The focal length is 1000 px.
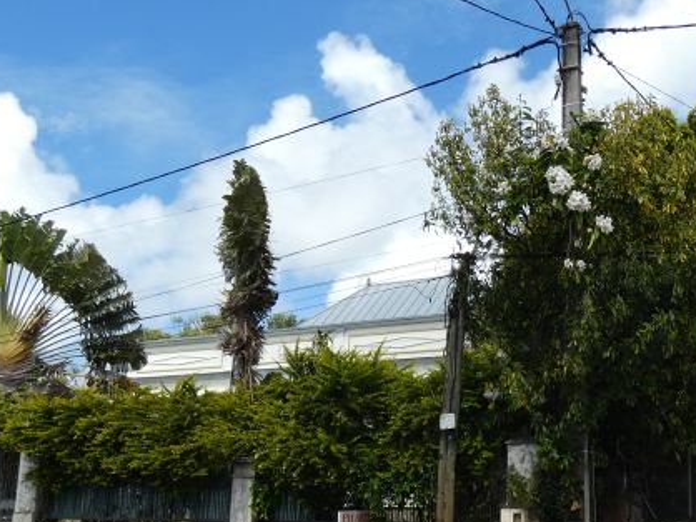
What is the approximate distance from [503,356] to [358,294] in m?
25.5

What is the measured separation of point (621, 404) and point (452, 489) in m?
2.69

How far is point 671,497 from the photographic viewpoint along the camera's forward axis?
1680 cm

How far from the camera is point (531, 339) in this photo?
13326mm

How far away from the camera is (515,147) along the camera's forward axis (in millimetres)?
13285

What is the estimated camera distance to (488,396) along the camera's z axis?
14.2 metres

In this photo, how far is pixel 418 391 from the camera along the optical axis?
14851 mm

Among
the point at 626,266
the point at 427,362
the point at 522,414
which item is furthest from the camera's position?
the point at 427,362

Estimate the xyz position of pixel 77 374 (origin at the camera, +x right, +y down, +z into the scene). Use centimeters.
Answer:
(-664, 278, 2501)

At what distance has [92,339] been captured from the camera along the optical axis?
24.8m

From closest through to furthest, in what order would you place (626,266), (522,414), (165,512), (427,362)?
(626,266)
(522,414)
(165,512)
(427,362)

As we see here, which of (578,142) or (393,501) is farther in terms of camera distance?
(393,501)

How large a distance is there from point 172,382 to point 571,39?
85.9 ft

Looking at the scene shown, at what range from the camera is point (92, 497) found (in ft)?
58.3

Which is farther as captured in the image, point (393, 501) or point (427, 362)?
point (427, 362)

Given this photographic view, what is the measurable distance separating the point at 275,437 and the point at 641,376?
5893mm

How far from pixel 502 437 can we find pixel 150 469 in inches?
233

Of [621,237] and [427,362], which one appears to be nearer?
[621,237]

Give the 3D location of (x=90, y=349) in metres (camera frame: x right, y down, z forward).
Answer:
(-6.30, 2.16, 24.93)

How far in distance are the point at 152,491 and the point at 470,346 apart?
20.1 feet

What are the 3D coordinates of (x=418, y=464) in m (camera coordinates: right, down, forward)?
(1.05, 2.98, 14.67)

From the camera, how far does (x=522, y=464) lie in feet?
45.3

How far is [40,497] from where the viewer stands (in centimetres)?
1814
